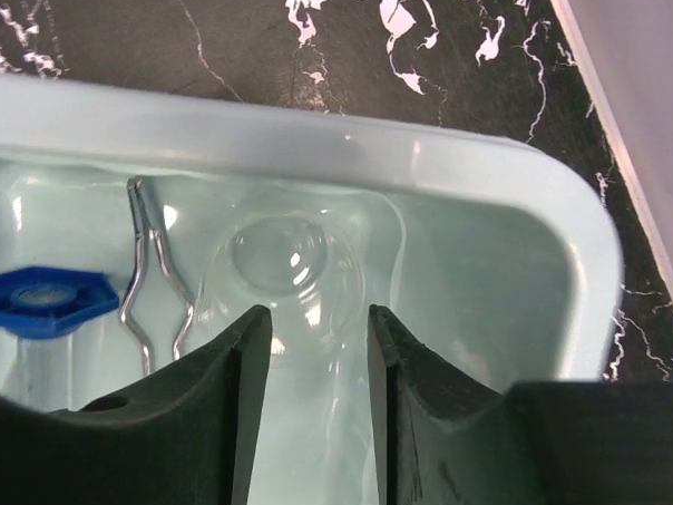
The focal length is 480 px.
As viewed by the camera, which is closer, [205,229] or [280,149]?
[280,149]

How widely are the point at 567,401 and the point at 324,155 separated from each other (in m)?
0.06

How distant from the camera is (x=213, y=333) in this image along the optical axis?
0.24m

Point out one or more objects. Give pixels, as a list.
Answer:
- wire metal clamp (139,254)
- tiny clear glass flask (284,260)

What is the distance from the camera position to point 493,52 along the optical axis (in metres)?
0.23

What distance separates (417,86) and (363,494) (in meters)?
0.22

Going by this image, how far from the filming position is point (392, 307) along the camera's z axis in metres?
0.22

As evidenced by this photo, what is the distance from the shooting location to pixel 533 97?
242mm

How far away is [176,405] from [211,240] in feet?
0.53

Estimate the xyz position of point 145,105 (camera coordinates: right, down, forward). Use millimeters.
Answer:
(-32, -25, 82)

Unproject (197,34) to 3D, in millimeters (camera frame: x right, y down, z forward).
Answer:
(-60, -95, 212)

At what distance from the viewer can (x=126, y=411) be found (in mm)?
67

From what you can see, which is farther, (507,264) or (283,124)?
(507,264)

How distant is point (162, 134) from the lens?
0.270ft

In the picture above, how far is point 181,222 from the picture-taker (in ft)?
0.74

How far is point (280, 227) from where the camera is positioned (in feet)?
0.76

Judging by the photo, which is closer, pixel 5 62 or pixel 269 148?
pixel 269 148

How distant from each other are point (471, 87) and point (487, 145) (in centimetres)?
16.0
